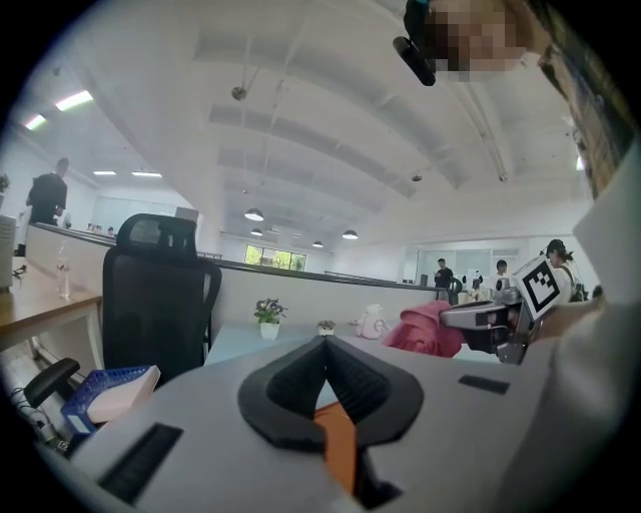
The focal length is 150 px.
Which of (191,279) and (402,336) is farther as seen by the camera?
(191,279)

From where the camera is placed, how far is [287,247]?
18.075 feet

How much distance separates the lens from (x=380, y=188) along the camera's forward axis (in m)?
3.906

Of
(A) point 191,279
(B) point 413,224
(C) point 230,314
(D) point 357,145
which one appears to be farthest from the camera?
(B) point 413,224

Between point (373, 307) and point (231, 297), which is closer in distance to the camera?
point (231, 297)

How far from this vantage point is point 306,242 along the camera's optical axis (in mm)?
5626

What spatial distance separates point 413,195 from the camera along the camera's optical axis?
3.924 m

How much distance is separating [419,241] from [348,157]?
9.302 ft

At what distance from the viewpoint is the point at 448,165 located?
2.359 m

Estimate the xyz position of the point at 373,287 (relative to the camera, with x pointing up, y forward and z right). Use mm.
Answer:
(-177, 898, 313)

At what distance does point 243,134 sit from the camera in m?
2.471

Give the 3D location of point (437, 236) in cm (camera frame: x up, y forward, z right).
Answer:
(54.4, 326.4, 289.9)

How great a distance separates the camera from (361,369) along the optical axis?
7.0 centimetres

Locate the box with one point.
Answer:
(338,442)

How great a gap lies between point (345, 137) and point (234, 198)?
157.93 inches

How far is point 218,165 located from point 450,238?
20.280 feet

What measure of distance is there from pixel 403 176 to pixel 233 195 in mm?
5134

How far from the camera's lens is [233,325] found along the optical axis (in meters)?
0.544
